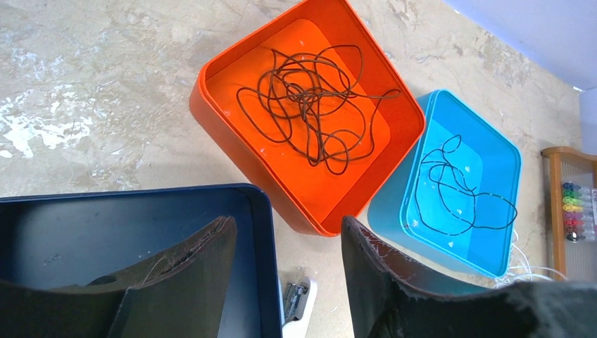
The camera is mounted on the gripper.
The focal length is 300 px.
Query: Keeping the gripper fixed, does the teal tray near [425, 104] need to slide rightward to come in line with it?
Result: No.
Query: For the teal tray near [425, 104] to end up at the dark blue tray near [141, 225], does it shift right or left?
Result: left
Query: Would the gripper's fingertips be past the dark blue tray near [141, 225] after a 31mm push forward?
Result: No.
